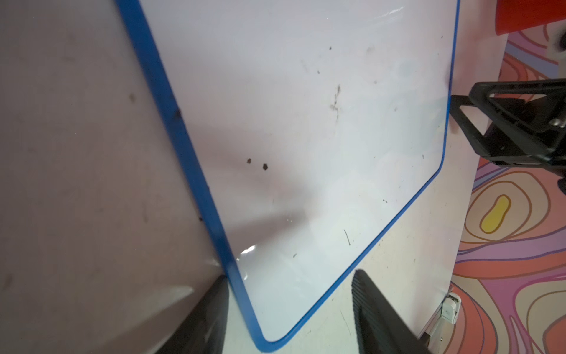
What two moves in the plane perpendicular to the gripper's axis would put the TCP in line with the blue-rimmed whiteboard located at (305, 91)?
right 1.2 centimetres, up 7.8 centimetres
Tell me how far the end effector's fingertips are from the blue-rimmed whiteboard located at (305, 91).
9.2 centimetres
